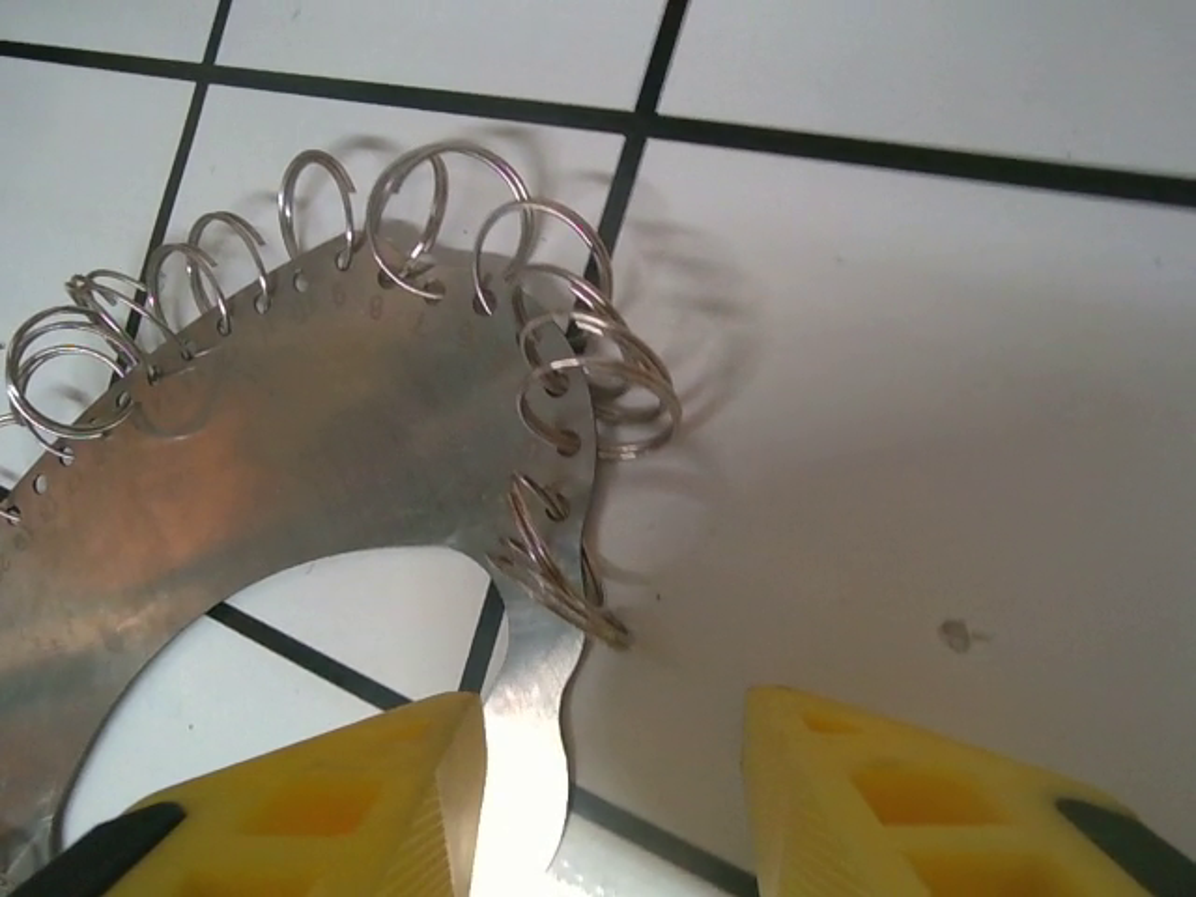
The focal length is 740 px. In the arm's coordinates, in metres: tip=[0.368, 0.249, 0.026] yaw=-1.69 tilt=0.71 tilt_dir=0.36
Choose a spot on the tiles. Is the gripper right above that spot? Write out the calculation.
Tiles: at (935, 374)
Going straight down, the gripper lands at: (647, 710)
Gap right in the image ≈ 0.041 m
Gap up in the image ≈ 0.043 m
Image right, in the arm's axes = (cos(yaw), sin(yaw)) = (cos(-1.69), sin(-1.69)) = (-0.119, -0.993)
Image up, in the arm's axes = (-sin(yaw), cos(yaw)) = (0.993, -0.119)
Move = gap right * image right + gap up * image up = 0.041 * (-0.119, -0.993) + 0.043 * (0.993, -0.119) = (0.038, -0.046) m
New position = tip + move = (0.368, 0.249) + (0.038, -0.046) = (0.406, 0.203) m
Length of the move = sqrt(0.038^2 + (-0.046)^2) = 0.060 m
Lined up (within 0.02 m)? 0.060 >= 0.02, so no
